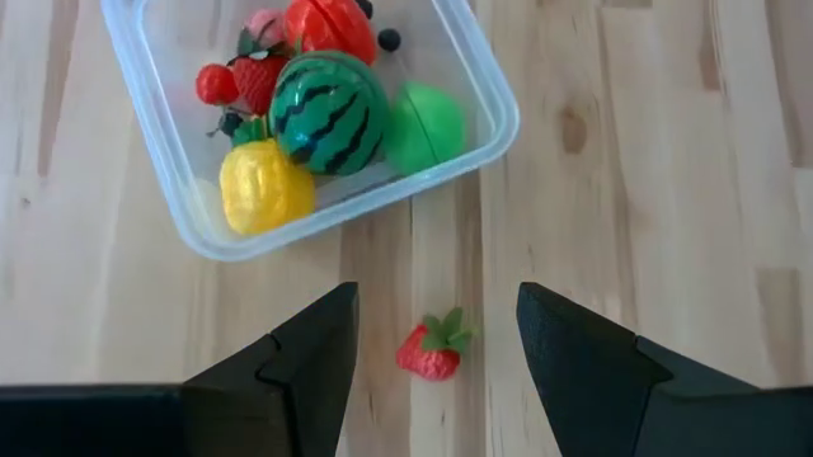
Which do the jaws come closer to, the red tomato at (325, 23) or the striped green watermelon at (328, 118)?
the striped green watermelon
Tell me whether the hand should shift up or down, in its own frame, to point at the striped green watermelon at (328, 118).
up
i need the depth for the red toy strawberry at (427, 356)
22.8 cm
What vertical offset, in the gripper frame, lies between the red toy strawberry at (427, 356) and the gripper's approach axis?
8.7 cm down
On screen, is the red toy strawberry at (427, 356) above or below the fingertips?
below
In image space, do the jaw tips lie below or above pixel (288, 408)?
above
